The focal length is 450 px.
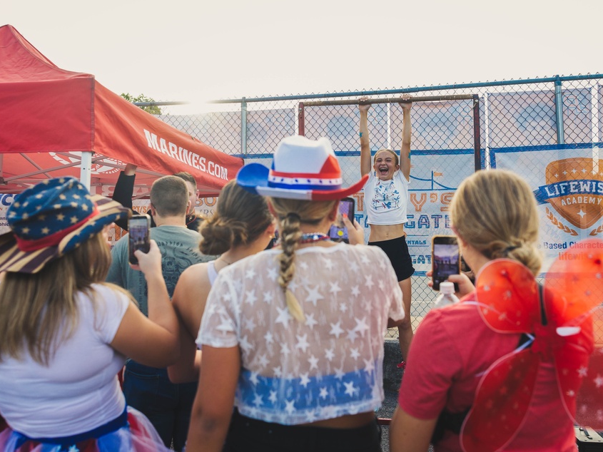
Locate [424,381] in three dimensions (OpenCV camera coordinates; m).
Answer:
(0.33, 0.42, 1.21)

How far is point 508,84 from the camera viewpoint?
196 inches

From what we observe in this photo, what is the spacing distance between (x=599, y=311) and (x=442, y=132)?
13.6 feet

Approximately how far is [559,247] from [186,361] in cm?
447

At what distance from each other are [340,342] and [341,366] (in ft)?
0.24

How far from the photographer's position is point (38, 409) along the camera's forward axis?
1.43 metres

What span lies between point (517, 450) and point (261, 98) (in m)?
4.99

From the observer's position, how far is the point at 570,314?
1251mm

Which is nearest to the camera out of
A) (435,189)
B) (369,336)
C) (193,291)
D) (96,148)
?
(369,336)

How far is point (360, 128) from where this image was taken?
485 centimetres

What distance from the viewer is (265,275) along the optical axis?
1313 mm

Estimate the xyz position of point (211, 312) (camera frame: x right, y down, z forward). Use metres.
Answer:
(-0.26, 0.25, 1.30)

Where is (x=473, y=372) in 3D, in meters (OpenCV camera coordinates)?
(0.46, 0.39, 1.20)

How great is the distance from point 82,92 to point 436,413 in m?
3.01

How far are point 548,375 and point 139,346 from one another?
1.24 metres

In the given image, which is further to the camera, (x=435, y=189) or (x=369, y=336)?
(x=435, y=189)

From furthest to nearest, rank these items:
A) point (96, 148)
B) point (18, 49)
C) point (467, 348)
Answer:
point (18, 49)
point (96, 148)
point (467, 348)

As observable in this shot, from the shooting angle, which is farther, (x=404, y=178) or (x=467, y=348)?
(x=404, y=178)

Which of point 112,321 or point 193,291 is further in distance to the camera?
point 193,291

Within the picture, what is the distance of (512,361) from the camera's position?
117 centimetres

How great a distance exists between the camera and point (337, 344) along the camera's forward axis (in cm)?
134

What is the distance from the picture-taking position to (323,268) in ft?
4.39

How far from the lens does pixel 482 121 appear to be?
5.13 m
